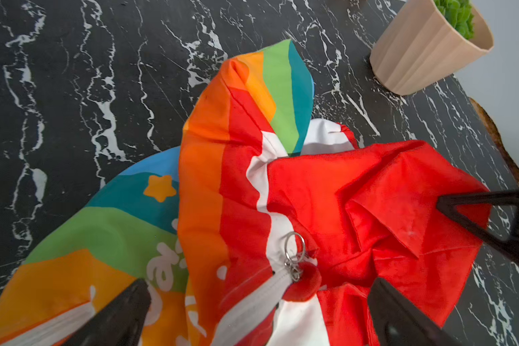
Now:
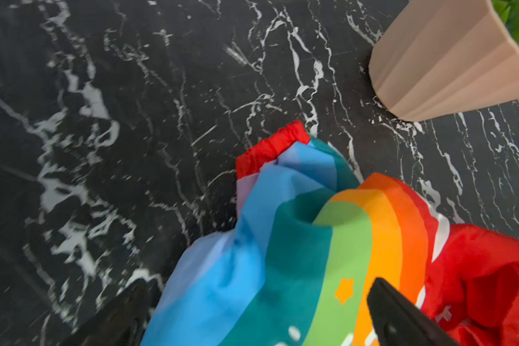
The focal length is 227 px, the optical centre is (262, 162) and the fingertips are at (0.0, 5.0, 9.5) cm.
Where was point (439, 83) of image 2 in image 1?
[413, 56]
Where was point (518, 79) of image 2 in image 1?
[454, 48]
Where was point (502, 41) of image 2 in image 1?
[443, 24]
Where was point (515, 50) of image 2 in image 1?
[450, 28]
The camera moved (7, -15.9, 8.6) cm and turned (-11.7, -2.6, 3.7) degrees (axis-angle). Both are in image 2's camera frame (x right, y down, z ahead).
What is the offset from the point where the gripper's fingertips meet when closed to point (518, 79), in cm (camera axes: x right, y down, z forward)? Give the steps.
In image 1: (454, 48)
Lens distortion: small
With the camera's turn undone = (454, 48) rotated by (11.7, 2.6, -3.7) degrees = (493, -41)
Shift in y = -41 - 79 = -120 px
Pixels from centre = -41 - 162 = -203 px
Depth = (focal length * move down - pixels from centre * move ahead) / shift = (227 * (-15.9) - (-203) * 8.6) / (-120) = (-3609.3 - (-1745.8)) / (-120) = -1863.5 / (-120) = 15.5 cm
Right of the camera: about 17.7 cm
Down from the camera: about -5.3 cm
Offset = (right, down, depth) - fingertips = (17.7, -5.3, 15.5) - (0.0, 5.0, 9.5) = (17.7, -10.3, 6.0) cm
Between the fingers? no
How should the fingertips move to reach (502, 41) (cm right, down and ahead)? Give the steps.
In image 1: (443, 24)
Lens distortion: small, but non-square pixels can throw off triangulation
Depth by eye: about 14.8 cm
Right of the camera: about 15.8 cm
Down from the camera: about -7.5 cm
Offset = (right, down, depth) - fingertips = (15.8, -7.5, 14.8) - (0.0, 5.0, 9.5) = (15.8, -12.5, 5.3) cm
Between the fingers? no
